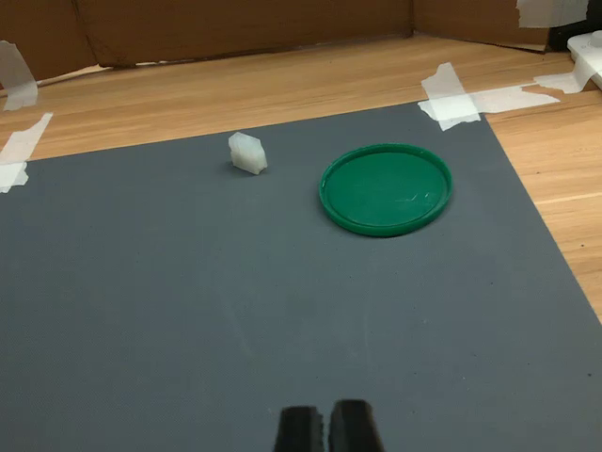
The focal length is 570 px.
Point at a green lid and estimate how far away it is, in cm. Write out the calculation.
Position in the image: (386, 187)
Opposite edges: (319, 190), (452, 190)
Size in pixels = 452 - 319 = 133 px
Actual size ≈ 8.7 cm
Depth = focal length × actual size / size in pixels = 570 × 8.7 / 133 = 37.3 cm
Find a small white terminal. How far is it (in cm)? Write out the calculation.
Position in the image: (247, 153)
Opposite edges: (243, 132), (251, 172)
Size in pixels = √((251 - 243)² + (172 - 132)²) = 41 px
Actual size ≈ 2.9 cm
Depth = focal length × actual size / size in pixels = 570 × 2.9 / 41 = 40.3 cm
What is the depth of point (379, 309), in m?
0.314
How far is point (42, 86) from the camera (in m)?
0.572
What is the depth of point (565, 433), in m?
0.251
